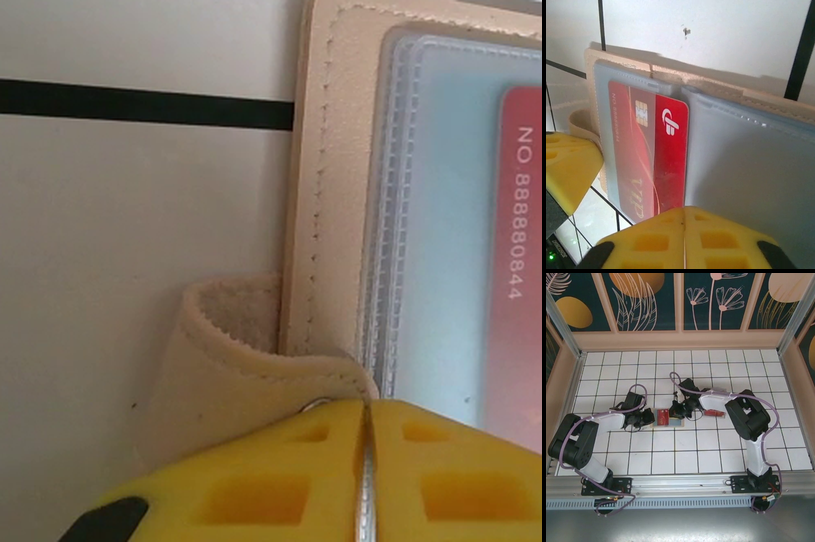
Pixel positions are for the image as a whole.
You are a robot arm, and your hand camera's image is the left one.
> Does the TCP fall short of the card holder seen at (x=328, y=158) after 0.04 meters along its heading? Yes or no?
No
